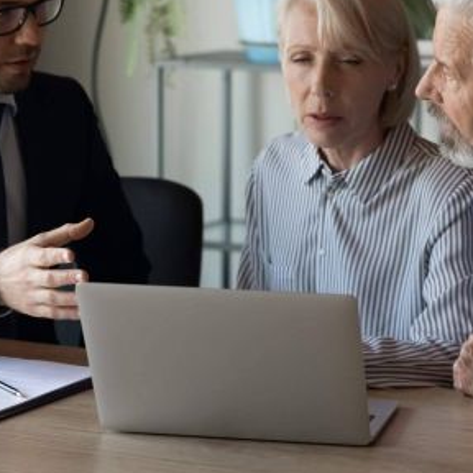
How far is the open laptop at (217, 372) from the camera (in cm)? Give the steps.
Edge pixels: (92, 386), (395, 402)
True size ≈ 37.7 cm
Size in pixels = √((395 − 92)² + (402 − 386)²) = 303 px
Focal length ≈ 1690 px
Distance from the camera = focal length × true size / size in pixels = 1690 × 37.7 / 303 = 210.3 cm
